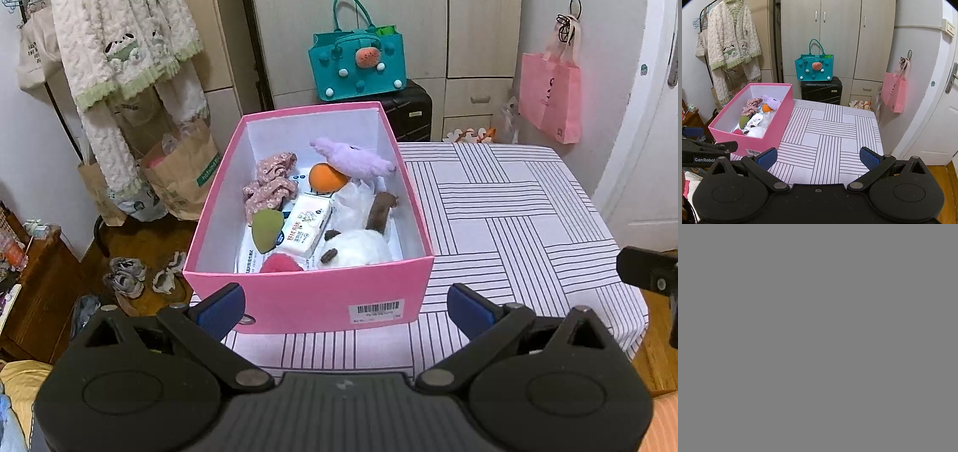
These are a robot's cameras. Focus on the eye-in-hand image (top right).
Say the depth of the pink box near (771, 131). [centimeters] 31.3 centimeters from the camera.
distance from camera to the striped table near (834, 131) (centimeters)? It's about 44.0 centimeters away.
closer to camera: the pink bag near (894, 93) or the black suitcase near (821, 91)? Should be the pink bag.
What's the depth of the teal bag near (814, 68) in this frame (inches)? Maybe 36.1 inches.
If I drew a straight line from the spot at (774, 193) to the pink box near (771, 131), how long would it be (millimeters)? Straight line: 276 millimeters.
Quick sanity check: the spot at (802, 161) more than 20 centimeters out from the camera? Yep
